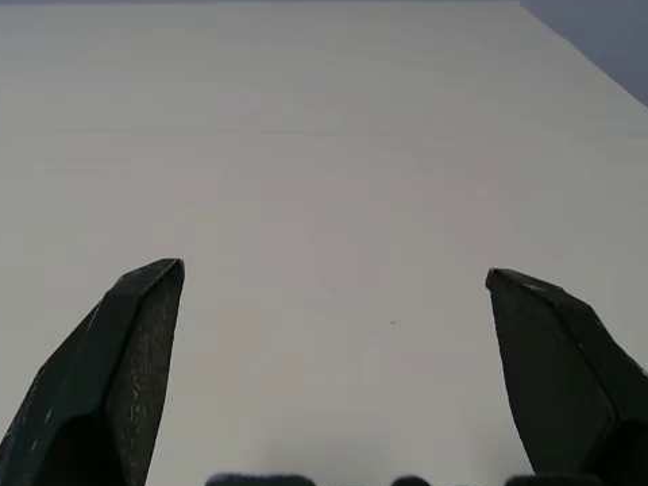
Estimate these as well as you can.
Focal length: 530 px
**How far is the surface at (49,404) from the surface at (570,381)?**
Approx. 8.1 cm

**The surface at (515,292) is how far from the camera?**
Approx. 11.1 cm

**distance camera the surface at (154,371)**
Approx. 9.7 cm

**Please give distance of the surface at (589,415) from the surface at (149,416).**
Approx. 7.3 cm

